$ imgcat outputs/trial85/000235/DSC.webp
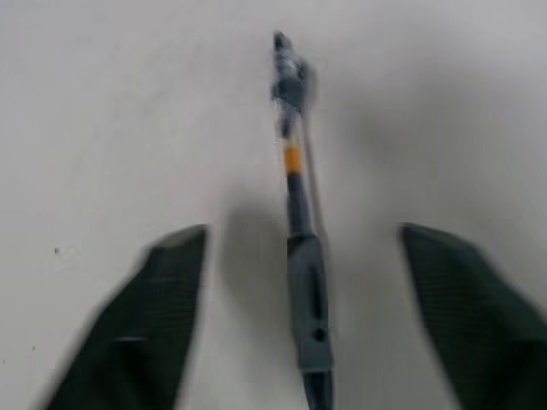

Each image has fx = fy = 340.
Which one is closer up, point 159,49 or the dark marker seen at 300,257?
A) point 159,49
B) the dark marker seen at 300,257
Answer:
B
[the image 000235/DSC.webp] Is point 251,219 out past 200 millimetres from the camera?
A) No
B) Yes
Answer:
A
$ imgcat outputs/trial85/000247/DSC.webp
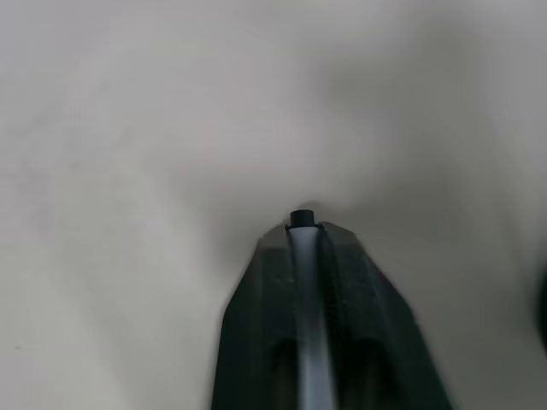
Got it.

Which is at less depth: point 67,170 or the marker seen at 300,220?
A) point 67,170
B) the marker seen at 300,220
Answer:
B
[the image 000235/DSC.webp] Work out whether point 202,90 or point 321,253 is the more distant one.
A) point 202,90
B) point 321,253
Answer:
A
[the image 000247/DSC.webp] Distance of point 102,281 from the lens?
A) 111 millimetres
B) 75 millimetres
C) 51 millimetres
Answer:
A
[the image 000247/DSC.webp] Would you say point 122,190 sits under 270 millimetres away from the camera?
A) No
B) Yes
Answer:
B
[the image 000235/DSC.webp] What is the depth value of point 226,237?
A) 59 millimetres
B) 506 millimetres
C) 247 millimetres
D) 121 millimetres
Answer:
D
